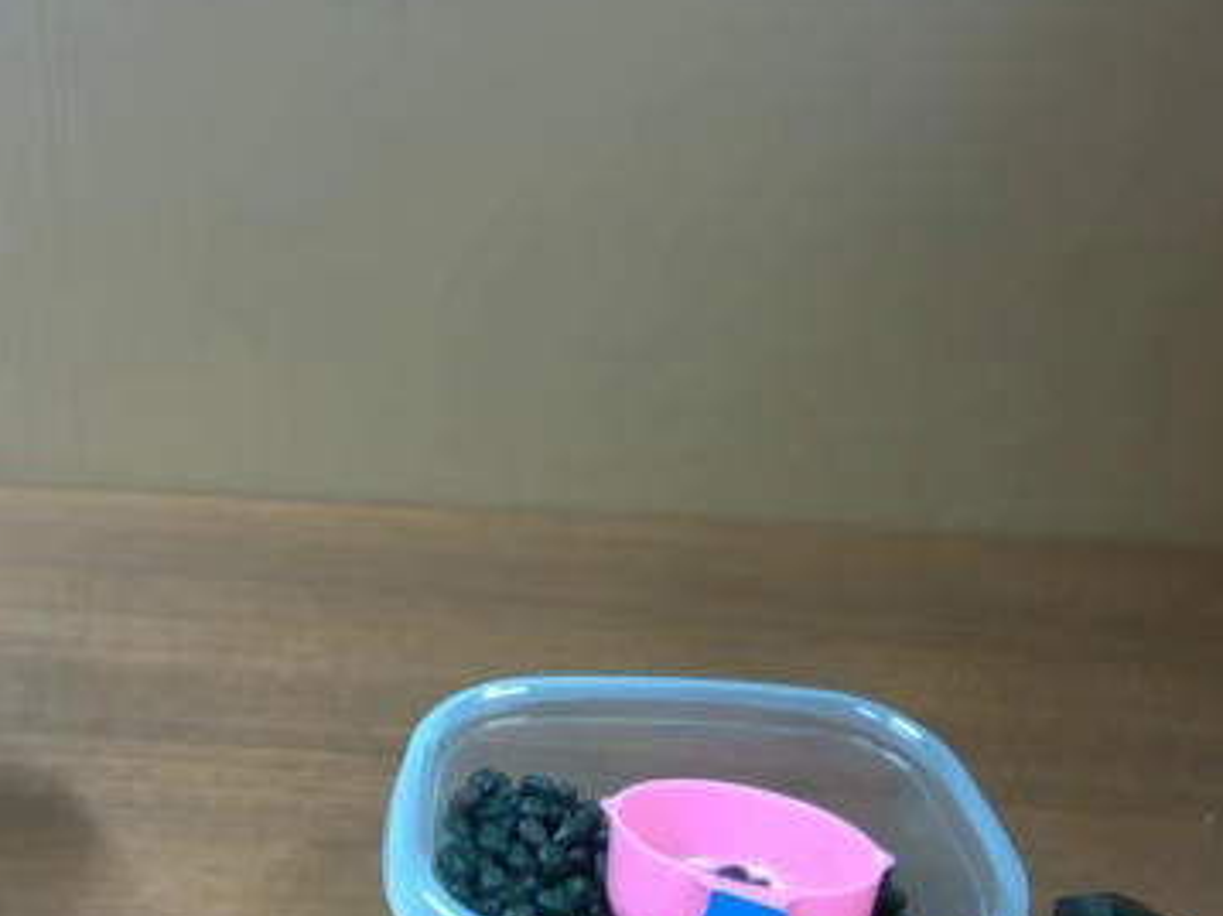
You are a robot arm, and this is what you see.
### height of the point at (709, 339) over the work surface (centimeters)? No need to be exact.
It's 10 cm up.

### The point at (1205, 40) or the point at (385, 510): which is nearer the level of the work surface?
The point at (385, 510) is lower.

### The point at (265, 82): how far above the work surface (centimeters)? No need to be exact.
It's 22 cm up.

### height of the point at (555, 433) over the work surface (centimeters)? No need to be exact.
It's 5 cm up.

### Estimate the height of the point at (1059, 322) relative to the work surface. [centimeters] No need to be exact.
Its height is 13 cm.

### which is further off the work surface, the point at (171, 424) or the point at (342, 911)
The point at (171, 424) is higher.

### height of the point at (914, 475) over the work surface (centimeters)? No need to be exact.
It's 3 cm up.

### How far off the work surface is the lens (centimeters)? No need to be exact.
It's 26 cm up.

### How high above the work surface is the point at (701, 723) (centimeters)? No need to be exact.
It's 7 cm up.

